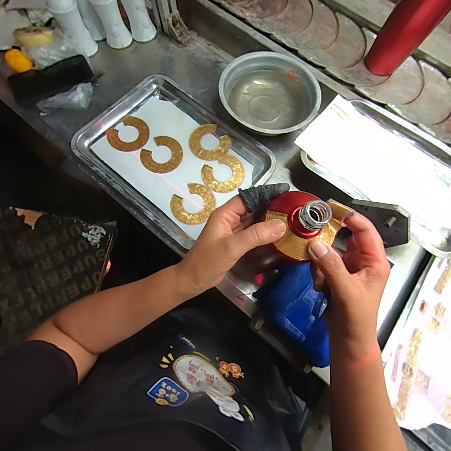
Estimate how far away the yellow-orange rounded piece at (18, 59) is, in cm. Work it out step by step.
Endpoints: (6, 50), (27, 71)
Actual span ≈ 6.3 cm
Apparent span = √((27 - 6)² + (71 - 50)²) = 30 px
Focal length ≈ 210 px
Distance = focal length · actual span / apparent span = 210 · 6.3 / 30 = 44.1 cm
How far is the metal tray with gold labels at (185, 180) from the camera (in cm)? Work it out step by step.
Endpoints: (82, 126), (196, 239)
Actual span ≈ 32.0 cm
Apparent span = √((196 - 82)² + (239 - 126)²) = 161 px
Distance = focal length · actual span / apparent span = 210 · 32.0 / 161 = 41.7 cm
